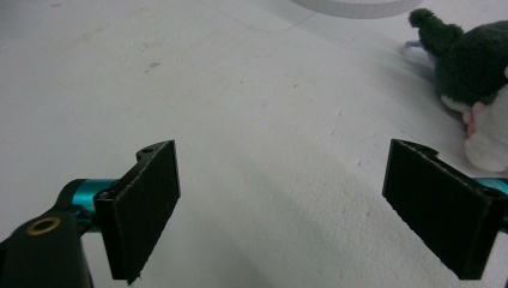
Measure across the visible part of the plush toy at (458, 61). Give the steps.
Physical size ≈ 6.0 cm
Edge pixels: (458, 27), (458, 111)
Size in the image = 111 − 27 = 84 px
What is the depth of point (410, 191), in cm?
8.7
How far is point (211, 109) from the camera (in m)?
0.194
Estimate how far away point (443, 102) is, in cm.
18.4
